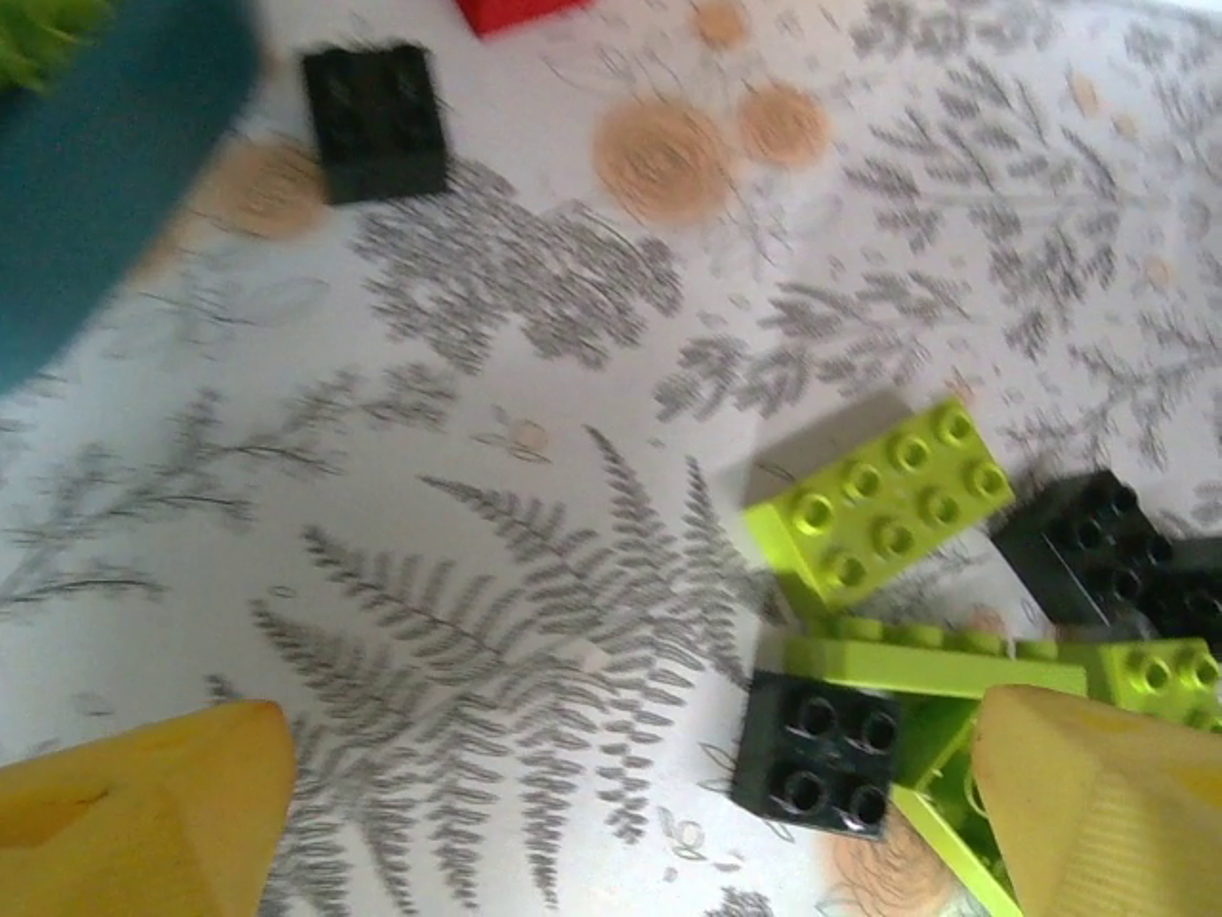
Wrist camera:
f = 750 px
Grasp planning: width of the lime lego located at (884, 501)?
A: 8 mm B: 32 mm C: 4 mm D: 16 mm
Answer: B
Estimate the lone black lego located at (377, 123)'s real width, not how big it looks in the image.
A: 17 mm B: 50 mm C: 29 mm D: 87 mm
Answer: C
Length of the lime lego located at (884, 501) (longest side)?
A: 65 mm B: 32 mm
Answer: A
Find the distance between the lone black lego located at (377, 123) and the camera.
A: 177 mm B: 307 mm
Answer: A
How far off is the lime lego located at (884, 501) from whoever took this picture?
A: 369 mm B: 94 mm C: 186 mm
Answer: C
